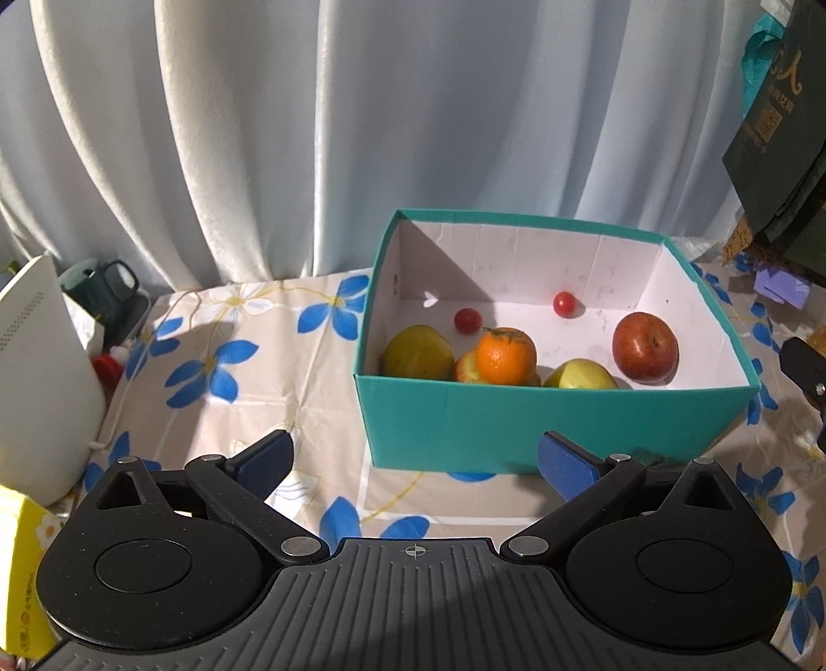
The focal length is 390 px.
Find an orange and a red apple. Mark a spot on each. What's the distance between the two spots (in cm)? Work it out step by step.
Orange: at (506, 352), depth ≈ 24.0 cm
Red apple: at (646, 350), depth ≈ 30.3 cm
Gap across the image ≈ 15.1 cm
Depth gap = 30.3 - 24.0 = 6.3 cm
Distance = sqrt(gap across the image^2 + depth gap^2) = sqrt(15.1^2 + 6.3^2) = 16.4 cm
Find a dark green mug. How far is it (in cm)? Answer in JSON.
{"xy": [96, 285], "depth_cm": 35.2}
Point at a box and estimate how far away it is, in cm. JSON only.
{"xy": [440, 261], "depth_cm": 38.5}
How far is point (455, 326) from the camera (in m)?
0.389
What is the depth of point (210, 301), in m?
0.425
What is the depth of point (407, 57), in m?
0.293
